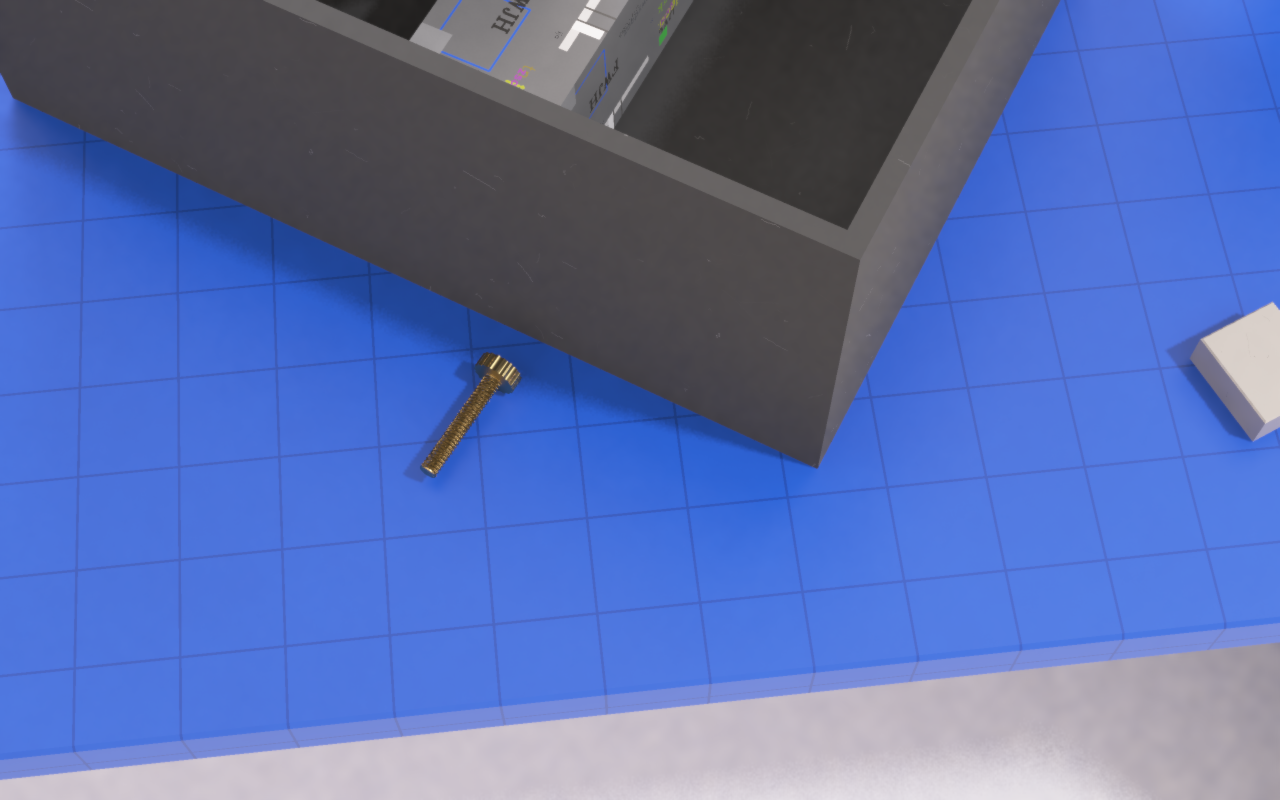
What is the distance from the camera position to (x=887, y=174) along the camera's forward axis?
0.649 meters

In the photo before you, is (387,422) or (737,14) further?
(737,14)

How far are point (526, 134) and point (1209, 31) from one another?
37.7 centimetres

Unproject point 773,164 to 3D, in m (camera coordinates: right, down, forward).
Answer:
(0.059, -0.104, 0.848)

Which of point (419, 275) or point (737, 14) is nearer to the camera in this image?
point (419, 275)

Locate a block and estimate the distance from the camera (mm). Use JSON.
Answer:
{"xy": [1246, 369], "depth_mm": 786}

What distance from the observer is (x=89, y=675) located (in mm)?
748

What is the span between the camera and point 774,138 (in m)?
0.854

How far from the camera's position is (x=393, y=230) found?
79.0 centimetres

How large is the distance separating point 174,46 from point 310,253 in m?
0.120

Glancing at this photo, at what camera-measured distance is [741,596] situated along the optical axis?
30.03 inches

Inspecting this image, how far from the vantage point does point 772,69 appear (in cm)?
87.0

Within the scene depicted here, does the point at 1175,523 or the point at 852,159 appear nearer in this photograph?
the point at 1175,523

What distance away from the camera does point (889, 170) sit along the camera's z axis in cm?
64.9

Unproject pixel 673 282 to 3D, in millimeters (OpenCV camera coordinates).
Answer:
(12, -43, 711)

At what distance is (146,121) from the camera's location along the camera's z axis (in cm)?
81.8

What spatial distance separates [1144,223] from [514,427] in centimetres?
28.9

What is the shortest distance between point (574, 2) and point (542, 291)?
126mm
